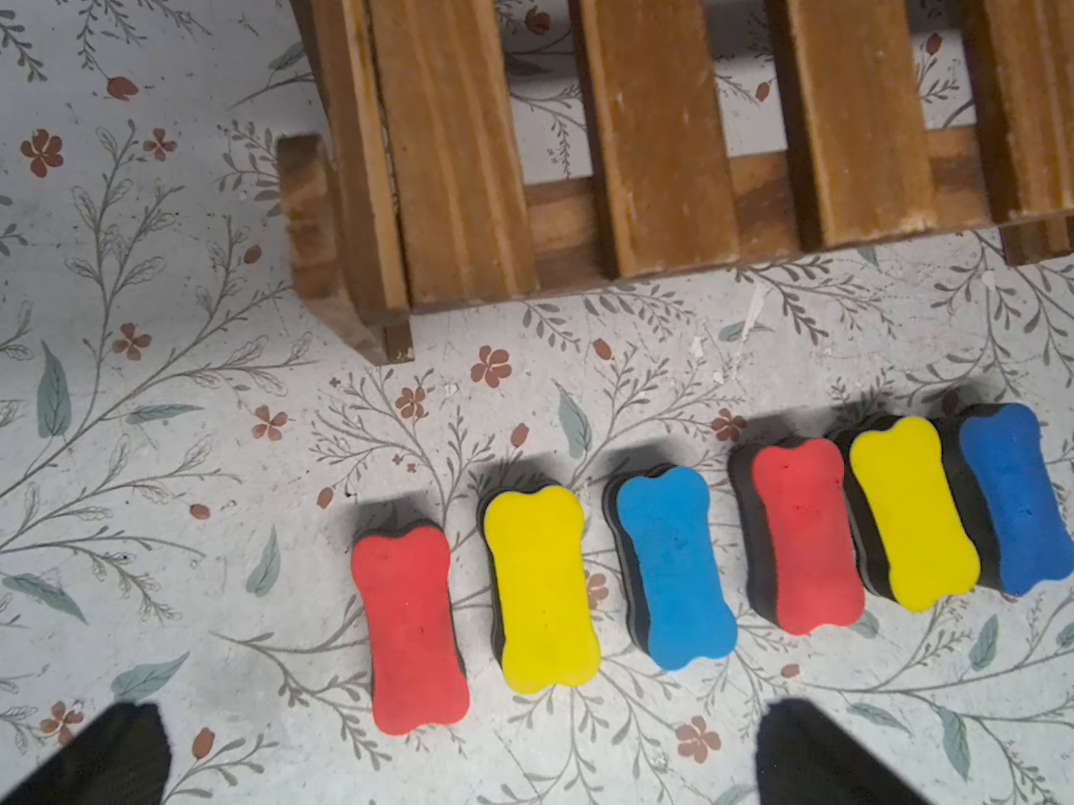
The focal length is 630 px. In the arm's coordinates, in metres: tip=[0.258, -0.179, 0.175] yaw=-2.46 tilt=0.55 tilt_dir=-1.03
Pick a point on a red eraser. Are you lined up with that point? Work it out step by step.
Red eraser: at (398, 566)
Going straight down, the gripper lands at: (418, 550)
Offset right in the picture ~ -0.008 m
Offset up in the picture ~ -0.005 m
Picture right, in the arm's axes = (cos(yaw), sin(yaw)) = (cos(-2.46), sin(-2.46)) = (-0.777, -0.630)
Picture up, in the arm's axes = (-sin(yaw), cos(yaw)) = (0.630, -0.777)
Move = offset right * picture right + offset up * picture up = -0.008 * (-0.777, -0.630) + (-0.005) * (0.630, -0.777) = (0.003, 0.009) m
Goal = tip + move = (0.258, -0.179) + (0.003, 0.009) = (0.261, -0.170) m
Length of the move = sqrt(0.003**2 + 0.009**2) = 0.009 m
Lined up (within 0.02 m)? 0.009 < 0.02, so yes
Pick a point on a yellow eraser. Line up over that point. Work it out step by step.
Yellow eraser: at (529, 523)
Going straight down, the gripper lands at: (418, 550)
Offset right in the picture ~ 0.042 m
Offset up in the picture ~ 0.009 m
Picture right, in the arm's axes = (cos(yaw), sin(yaw)) = (cos(-2.46), sin(-2.46)) = (-0.777, -0.630)
Picture up, in the arm's axes = (-sin(yaw), cos(yaw)) = (0.630, -0.777)
Move = offset right * picture right + offset up * picture up = 0.042 * (-0.777, -0.630) + 0.009 * (0.630, -0.777) = (-0.027, -0.033) m
Goal = tip + move = (0.258, -0.179) + (-0.027, -0.033) = (0.231, -0.212) m
Length of the move = sqrt((-0.027)**2 + (-0.033)**2) = 0.043 m
Lined up to begin with (within 0.02 m)? 0.043 >= 0.02, so no
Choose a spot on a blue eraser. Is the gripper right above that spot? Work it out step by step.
Blue eraser: at (680, 620)
Going straight down, the gripper lands at: (418, 550)
Offset right in the picture ~ 0.099 m
Offset up in the picture ~ -0.027 m
Picture right, in the arm's axes = (cos(yaw), sin(yaw)) = (cos(-2.46), sin(-2.46)) = (-0.777, -0.630)
Picture up, in the arm's axes = (-sin(yaw), cos(yaw)) = (0.630, -0.777)
Move = offset right * picture right + offset up * picture up = 0.099 * (-0.777, -0.630) + (-0.027) * (0.630, -0.777) = (-0.094, -0.041) m
Goal = tip + move = (0.258, -0.179) + (-0.094, -0.041) = (0.164, -0.220) m
Length of the move = sqrt((-0.094)**2 + (-0.041)**2) = 0.103 m
Lined up (within 0.02 m)? 0.103 >= 0.02, so no
